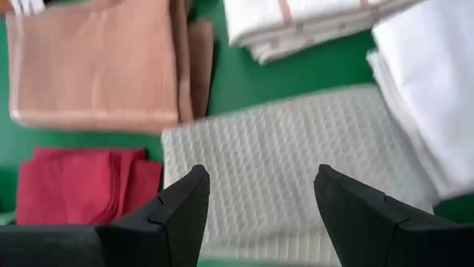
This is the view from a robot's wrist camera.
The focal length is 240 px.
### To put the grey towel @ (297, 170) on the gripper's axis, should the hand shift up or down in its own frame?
In the gripper's own frame, the vertical direction toward the grey towel @ (297, 170) is down.

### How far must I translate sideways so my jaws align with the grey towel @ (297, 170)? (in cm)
Roughly 3.5 cm to the right for the grey towel @ (297, 170).

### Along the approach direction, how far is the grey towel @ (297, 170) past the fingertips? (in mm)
Roughly 70 mm ahead of the tips.

